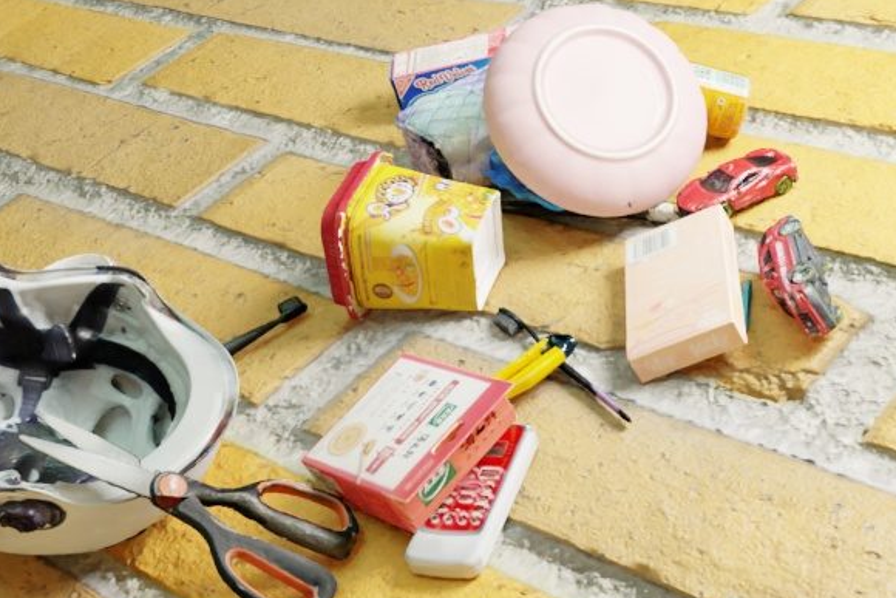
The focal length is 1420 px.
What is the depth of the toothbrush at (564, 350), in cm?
105.8
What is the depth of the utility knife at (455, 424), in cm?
102.7
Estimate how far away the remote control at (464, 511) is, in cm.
96.2
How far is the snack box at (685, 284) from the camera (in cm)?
106.9
